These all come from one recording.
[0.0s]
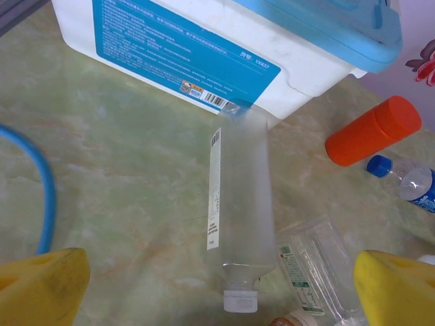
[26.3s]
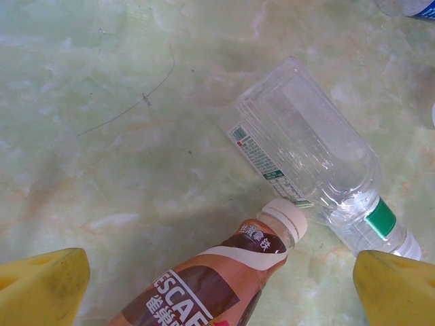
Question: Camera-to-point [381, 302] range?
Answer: 7.6 cm

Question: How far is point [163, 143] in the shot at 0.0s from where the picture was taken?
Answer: 30.8 cm

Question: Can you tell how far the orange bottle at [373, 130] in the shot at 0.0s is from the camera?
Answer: 32.7 cm

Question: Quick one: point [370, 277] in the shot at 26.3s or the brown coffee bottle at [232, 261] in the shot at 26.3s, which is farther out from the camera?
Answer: The brown coffee bottle at [232, 261] in the shot at 26.3s

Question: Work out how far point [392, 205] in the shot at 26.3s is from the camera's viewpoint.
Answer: 23.8 cm

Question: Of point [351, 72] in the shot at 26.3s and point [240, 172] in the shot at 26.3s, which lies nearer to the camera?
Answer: Point [240, 172] in the shot at 26.3s

